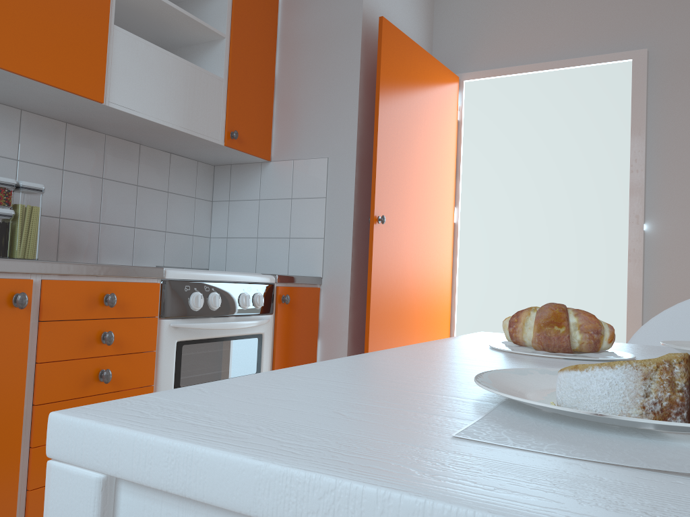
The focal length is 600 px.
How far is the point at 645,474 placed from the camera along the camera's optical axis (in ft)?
0.81

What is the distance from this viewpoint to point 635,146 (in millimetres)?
2915

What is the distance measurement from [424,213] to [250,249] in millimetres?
891

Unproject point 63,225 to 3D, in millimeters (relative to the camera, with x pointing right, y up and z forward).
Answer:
(-1018, 101, 2308)

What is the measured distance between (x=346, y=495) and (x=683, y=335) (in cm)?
104

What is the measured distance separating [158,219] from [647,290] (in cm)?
235

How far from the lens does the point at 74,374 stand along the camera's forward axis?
158cm

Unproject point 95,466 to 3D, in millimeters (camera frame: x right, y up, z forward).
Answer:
(-111, -103, 287)

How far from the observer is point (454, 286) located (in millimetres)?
3315

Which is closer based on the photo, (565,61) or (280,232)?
(280,232)

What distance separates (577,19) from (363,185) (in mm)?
1509

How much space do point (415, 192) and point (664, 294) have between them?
1.28m

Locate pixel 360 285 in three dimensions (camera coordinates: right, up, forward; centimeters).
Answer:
(15, -15, 273)

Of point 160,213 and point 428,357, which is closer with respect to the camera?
point 428,357

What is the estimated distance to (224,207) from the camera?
3.01m

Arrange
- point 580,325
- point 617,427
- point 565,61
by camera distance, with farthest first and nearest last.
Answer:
1. point 565,61
2. point 580,325
3. point 617,427

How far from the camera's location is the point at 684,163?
9.31ft

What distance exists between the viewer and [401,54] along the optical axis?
2780mm

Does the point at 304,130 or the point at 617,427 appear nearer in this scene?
the point at 617,427

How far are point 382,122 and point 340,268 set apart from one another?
26.6 inches

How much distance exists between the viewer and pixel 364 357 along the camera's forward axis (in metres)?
0.59

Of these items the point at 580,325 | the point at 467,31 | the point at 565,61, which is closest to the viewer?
the point at 580,325

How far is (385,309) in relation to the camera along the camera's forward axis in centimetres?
268
